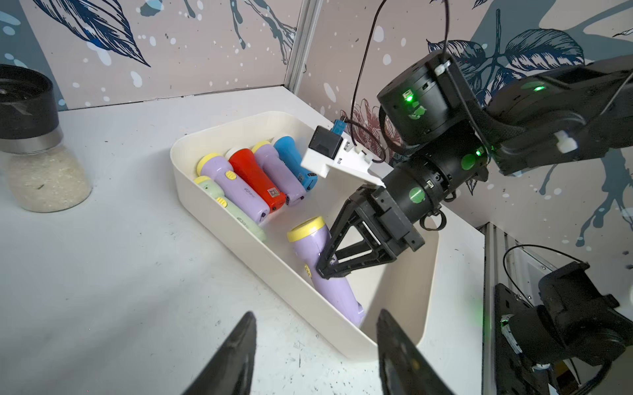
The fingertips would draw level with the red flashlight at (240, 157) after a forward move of 28.3cm.
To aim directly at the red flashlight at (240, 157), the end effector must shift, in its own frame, down.
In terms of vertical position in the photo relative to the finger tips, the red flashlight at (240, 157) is further up.
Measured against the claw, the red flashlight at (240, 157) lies left.
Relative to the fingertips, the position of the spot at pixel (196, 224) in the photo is higher.
